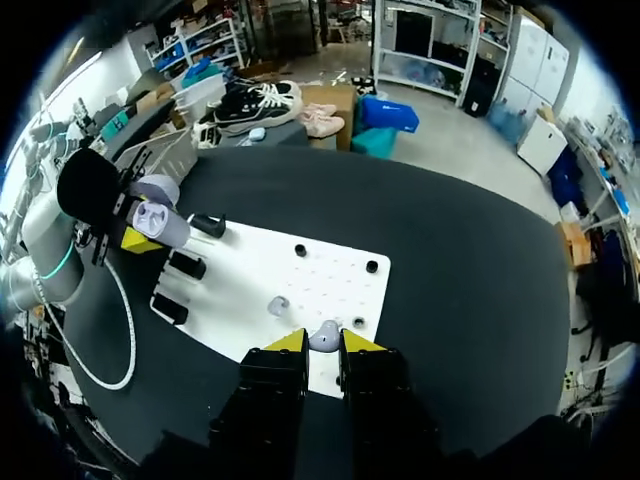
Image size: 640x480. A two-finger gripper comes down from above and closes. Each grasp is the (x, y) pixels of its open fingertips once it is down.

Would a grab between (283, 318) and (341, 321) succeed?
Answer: No

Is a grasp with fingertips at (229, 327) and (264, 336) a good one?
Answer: No

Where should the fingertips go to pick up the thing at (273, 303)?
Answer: [[266, 308], [298, 311]]

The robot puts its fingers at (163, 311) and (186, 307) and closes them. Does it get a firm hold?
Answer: No

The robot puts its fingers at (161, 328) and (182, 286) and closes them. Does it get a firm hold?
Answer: Yes

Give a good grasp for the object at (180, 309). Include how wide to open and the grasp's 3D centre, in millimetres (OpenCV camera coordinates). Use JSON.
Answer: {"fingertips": [[168, 324], [180, 294]], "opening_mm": 45, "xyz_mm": [-191, 75, 212]}

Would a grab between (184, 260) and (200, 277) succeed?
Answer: No

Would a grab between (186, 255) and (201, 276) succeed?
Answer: No

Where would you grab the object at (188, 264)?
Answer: [[185, 283], [198, 253]]

